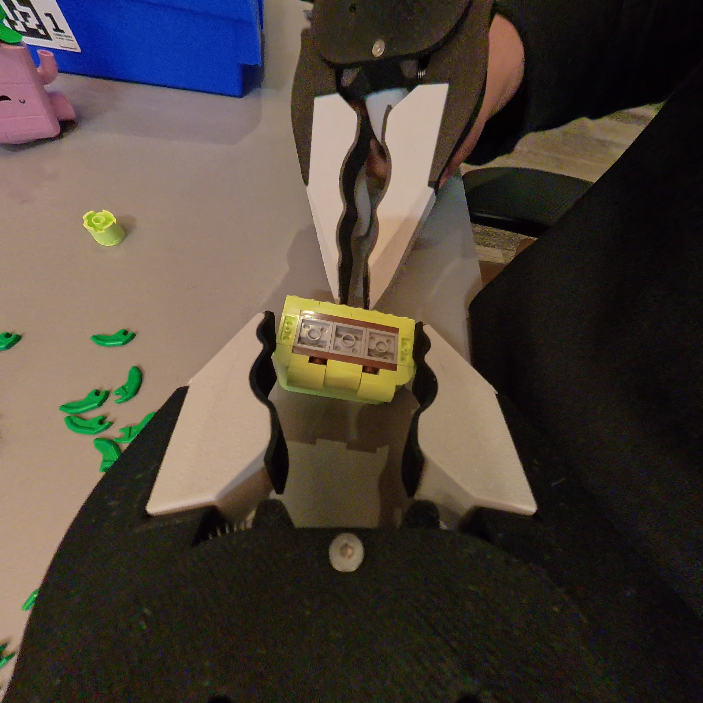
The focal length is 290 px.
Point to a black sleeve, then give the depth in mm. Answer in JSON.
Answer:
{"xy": [608, 342], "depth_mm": 136}

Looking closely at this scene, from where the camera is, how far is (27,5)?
19.5 cm

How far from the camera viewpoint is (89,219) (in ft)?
0.566

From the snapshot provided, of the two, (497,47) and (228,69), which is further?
(228,69)

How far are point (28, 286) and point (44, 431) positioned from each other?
84mm

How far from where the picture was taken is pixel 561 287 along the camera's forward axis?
0.162m

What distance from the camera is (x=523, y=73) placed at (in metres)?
0.181

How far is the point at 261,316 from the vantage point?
12.5 cm

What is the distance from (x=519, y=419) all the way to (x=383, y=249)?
0.318 feet

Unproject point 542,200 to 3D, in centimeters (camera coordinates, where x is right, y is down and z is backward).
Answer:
(20.1, -15.8, -31.0)

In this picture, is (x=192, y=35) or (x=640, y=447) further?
(x=192, y=35)

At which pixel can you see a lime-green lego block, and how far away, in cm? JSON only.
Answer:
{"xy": [342, 380], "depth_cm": 13.2}

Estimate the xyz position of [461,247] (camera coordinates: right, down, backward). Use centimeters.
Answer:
(8.6, -8.2, -23.2)

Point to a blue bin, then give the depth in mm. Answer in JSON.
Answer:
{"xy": [159, 38], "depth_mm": 216}

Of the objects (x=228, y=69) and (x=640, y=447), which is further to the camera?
(x=228, y=69)

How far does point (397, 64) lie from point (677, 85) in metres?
0.236

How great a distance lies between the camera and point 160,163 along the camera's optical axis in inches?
8.39

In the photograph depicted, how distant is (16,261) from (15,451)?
108 millimetres

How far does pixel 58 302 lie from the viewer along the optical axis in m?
0.161

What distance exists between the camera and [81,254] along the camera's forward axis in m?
0.174

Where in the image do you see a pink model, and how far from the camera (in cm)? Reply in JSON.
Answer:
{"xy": [26, 103], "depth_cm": 18.1}
